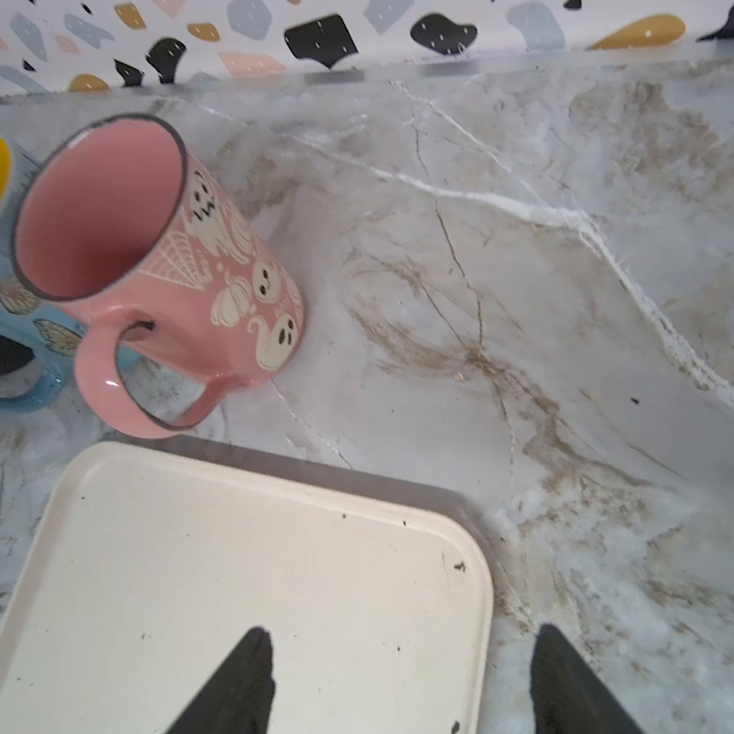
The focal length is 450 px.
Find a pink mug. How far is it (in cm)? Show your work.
Position in the image: (192, 283)
Edges: (83, 322), (237, 209)
Size in the image = sqrt((237 - 83)**2 + (322 - 209)**2) = 191 px
Physical size ~ 8.0 cm
Depth = focal length * physical size / size in the image = 450 * 8.0 / 191 = 18.8 cm
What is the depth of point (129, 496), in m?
0.276
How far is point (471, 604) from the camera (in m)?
0.215
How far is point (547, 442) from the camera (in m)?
0.232
